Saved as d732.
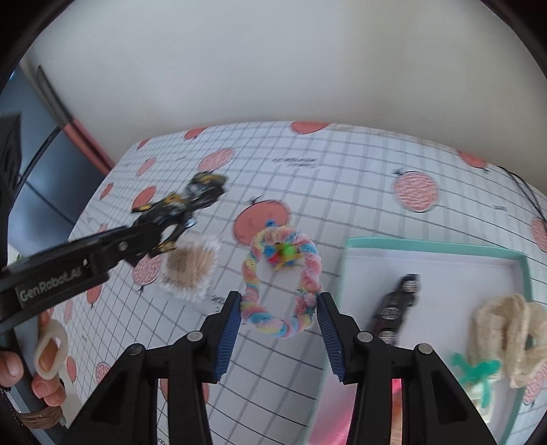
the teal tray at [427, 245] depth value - 0.158 meters
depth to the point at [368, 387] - 0.051 meters
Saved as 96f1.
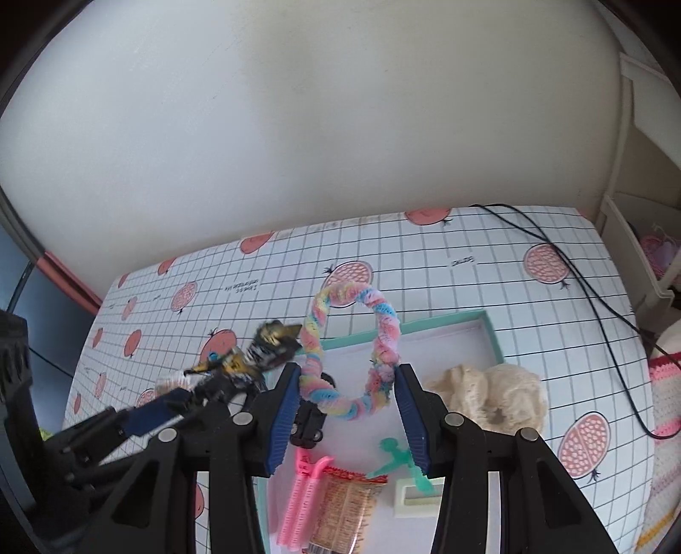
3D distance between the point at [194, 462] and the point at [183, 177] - 0.535 meters
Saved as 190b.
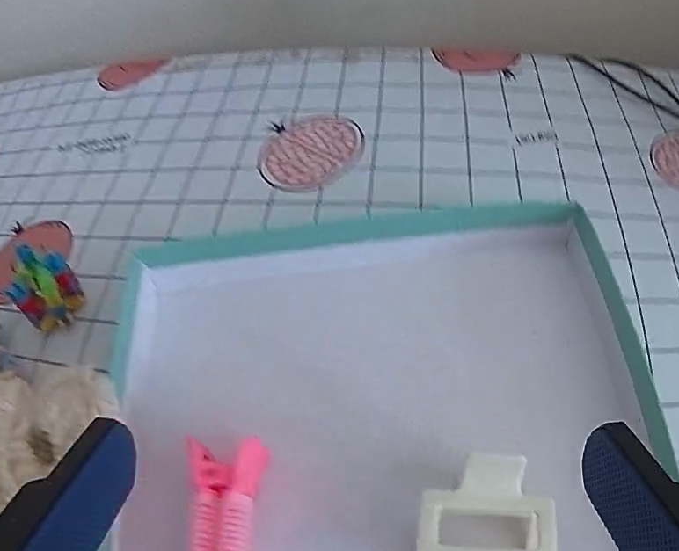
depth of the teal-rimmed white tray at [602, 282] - 0.234 meters
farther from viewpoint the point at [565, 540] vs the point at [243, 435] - the point at [243, 435]
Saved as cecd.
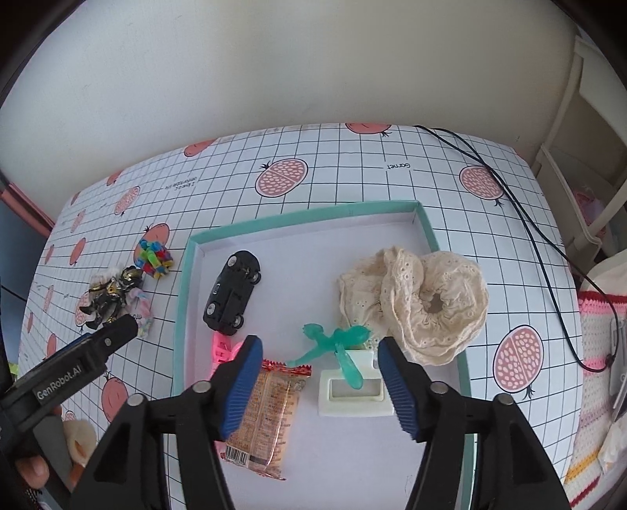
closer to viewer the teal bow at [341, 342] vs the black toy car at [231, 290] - the teal bow
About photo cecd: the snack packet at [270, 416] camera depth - 0.149 meters
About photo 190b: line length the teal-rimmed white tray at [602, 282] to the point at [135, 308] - 0.227 meters
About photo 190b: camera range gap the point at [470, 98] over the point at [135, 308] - 0.100 meters
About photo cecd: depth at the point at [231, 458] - 0.136 meters
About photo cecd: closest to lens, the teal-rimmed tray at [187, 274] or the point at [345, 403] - the point at [345, 403]
